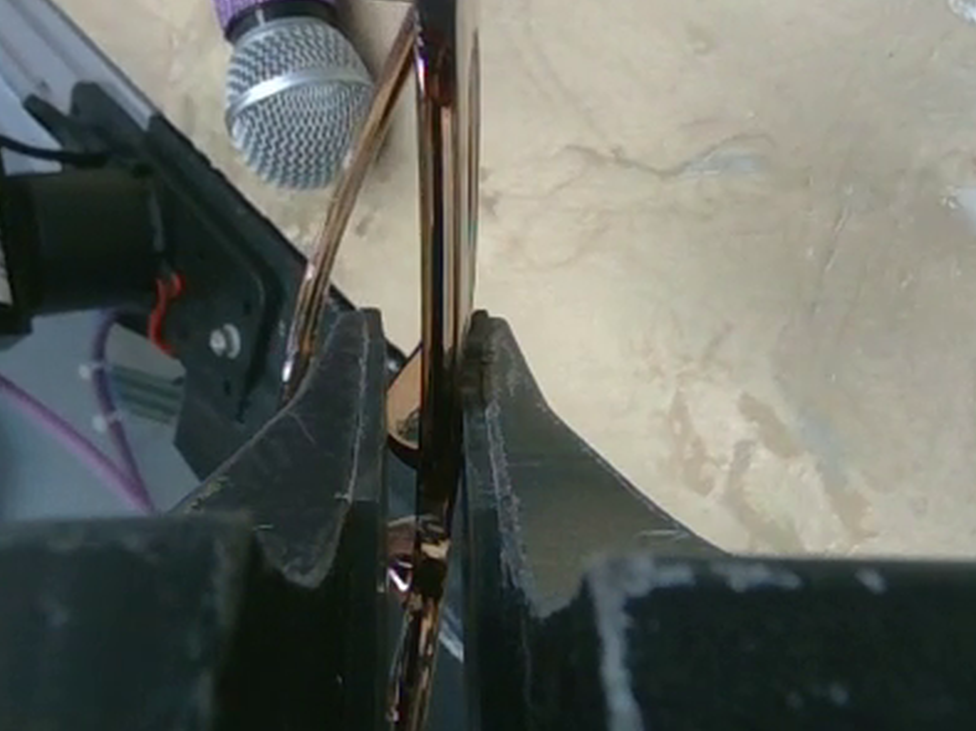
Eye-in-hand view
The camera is 22.6 centimeters above the table.
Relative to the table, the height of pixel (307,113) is 3.6 centimeters.
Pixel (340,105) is 2.6 centimeters above the table.
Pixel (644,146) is 0.0 centimeters above the table.
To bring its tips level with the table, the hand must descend 13.3 centimeters.
